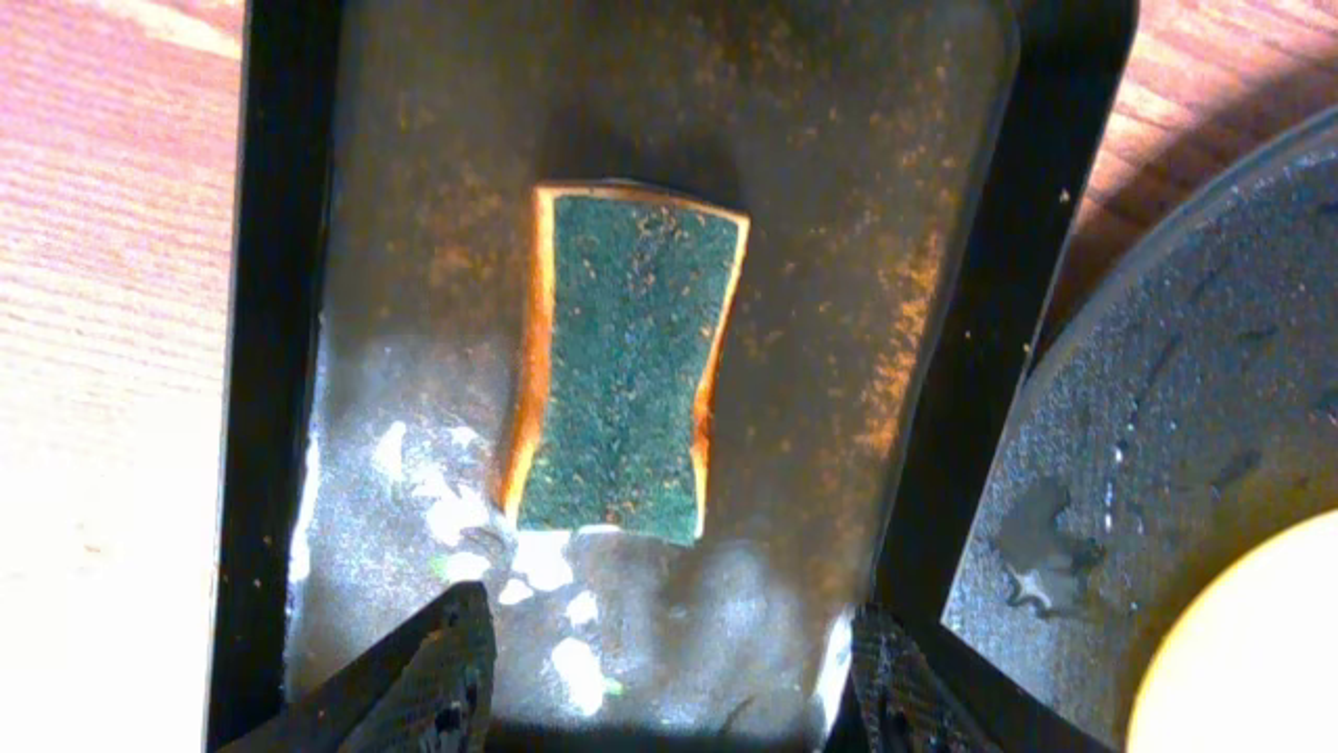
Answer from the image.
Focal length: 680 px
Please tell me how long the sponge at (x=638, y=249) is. roughly 0.086 m
